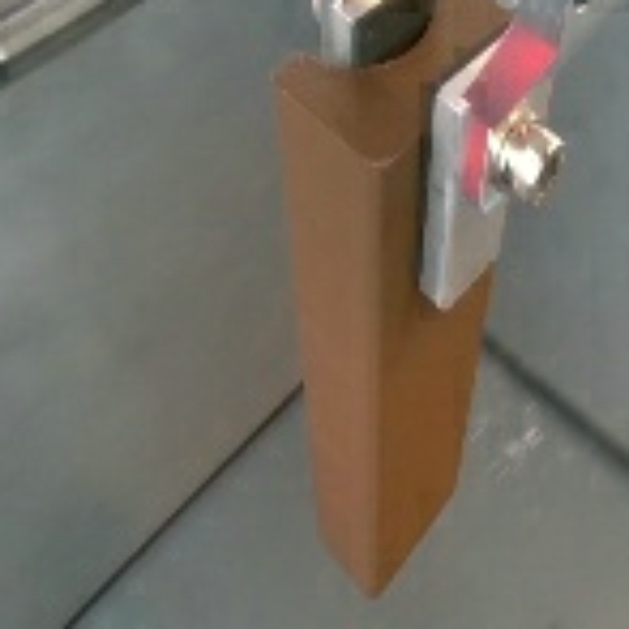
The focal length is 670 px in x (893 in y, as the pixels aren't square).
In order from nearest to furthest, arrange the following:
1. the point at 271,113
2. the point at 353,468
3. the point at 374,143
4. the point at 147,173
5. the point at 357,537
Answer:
the point at 374,143 → the point at 353,468 → the point at 357,537 → the point at 147,173 → the point at 271,113

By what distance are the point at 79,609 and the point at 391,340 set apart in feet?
1.034

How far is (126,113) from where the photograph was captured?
419 millimetres

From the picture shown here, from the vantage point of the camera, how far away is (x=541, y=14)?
0.338 ft

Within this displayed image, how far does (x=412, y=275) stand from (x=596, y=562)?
310 mm

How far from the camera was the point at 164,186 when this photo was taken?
0.428 meters

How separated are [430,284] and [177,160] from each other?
1.034 ft

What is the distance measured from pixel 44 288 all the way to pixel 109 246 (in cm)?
4.0

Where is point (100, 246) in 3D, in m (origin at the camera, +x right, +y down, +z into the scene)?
(-0.125, -0.030, 0.409)

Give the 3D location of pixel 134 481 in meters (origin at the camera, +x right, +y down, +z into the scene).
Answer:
(-0.108, 0.076, 0.413)

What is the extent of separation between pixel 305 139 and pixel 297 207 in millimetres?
18

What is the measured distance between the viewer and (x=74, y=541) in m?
0.397

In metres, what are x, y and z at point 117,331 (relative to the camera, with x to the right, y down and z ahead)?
(-0.117, 0.008, 0.412)

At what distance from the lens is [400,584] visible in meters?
0.394

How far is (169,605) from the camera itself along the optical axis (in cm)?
40.1

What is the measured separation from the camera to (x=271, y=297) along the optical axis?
46.0 centimetres

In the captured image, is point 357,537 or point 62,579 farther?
point 62,579

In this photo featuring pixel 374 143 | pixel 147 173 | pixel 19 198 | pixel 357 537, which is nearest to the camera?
pixel 374 143

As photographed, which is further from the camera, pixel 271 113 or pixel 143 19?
pixel 271 113

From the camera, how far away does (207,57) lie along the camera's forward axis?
44.3 cm

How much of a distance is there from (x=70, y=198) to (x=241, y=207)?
0.344ft

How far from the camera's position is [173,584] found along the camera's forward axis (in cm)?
40.8
